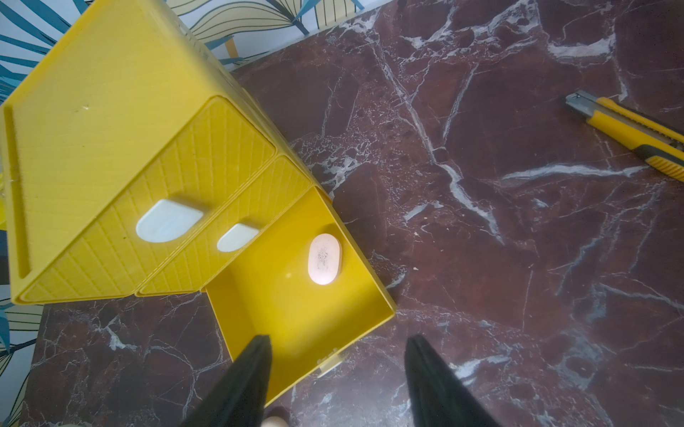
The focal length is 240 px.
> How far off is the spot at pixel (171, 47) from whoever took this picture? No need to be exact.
17 cm.
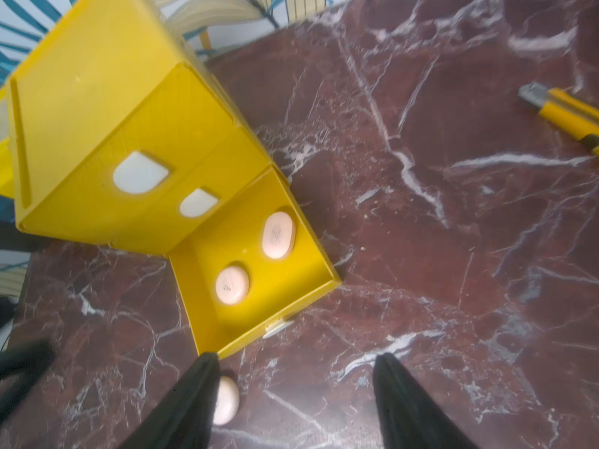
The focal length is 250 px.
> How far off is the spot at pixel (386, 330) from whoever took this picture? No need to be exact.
30 cm.
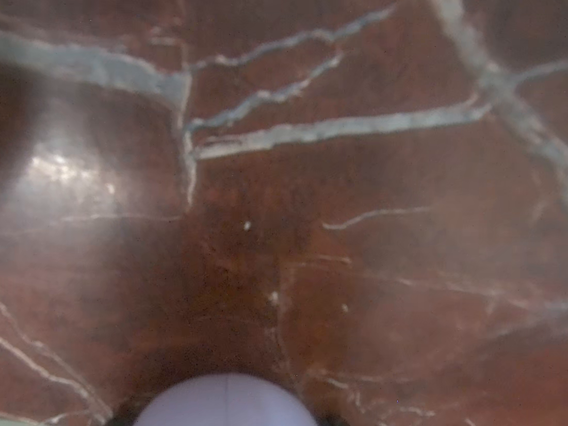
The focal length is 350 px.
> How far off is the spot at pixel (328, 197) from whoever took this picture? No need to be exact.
7 cm.
